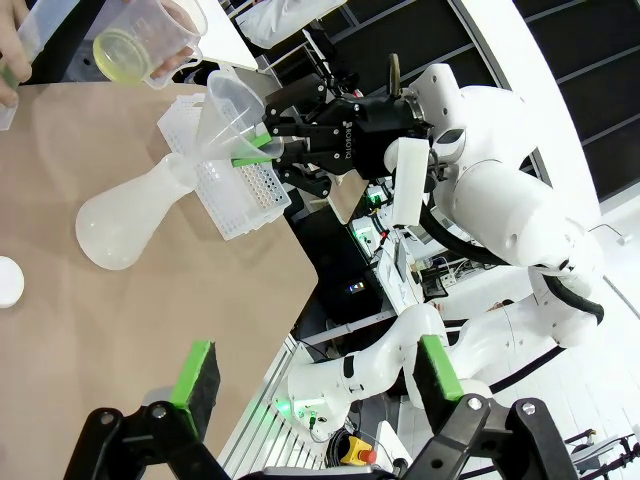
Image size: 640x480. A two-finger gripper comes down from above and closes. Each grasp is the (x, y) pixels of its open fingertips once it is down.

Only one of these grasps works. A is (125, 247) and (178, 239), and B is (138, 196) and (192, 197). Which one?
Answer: B

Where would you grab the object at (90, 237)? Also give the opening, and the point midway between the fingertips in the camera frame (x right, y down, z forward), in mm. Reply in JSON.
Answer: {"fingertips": [[146, 158], [169, 215]], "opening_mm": 71, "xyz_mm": [-173, -64, 360]}

